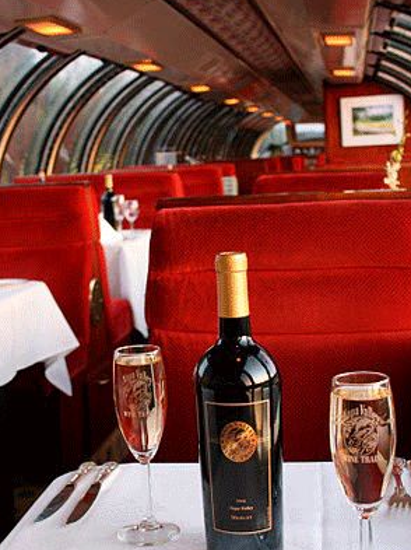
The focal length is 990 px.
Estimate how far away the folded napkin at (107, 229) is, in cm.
588.3
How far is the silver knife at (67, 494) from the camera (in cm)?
153.4
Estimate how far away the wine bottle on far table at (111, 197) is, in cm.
639.5
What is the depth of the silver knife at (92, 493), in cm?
151.2
